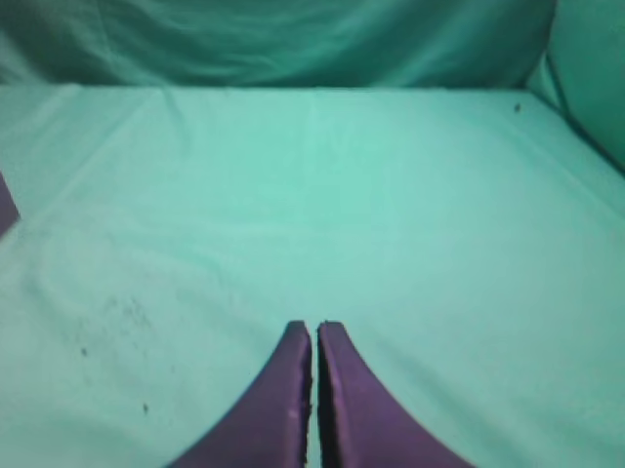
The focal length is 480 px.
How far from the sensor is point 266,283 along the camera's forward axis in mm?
321

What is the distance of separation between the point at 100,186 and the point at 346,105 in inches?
10.33

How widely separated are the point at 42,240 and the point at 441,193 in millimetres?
314

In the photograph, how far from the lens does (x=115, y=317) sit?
0.999 feet

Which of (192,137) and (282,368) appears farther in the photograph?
(192,137)

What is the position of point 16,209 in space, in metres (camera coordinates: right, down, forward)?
(-0.240, -0.006, 0.388)

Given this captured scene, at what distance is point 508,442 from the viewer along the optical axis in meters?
0.230

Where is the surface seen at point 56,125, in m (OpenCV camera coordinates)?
(-0.278, -0.098, 0.520)

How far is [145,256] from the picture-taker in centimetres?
34.8

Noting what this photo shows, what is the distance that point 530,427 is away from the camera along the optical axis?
9.26 inches

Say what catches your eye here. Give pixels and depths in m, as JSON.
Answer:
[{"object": "cube", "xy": [5, 205], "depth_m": 0.380}]

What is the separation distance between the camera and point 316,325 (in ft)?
0.350

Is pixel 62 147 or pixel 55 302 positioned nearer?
pixel 55 302

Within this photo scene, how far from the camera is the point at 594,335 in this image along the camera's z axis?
0.274 metres

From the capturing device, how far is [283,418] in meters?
0.073

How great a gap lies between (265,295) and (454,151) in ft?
0.760

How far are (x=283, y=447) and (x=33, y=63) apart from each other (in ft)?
2.065
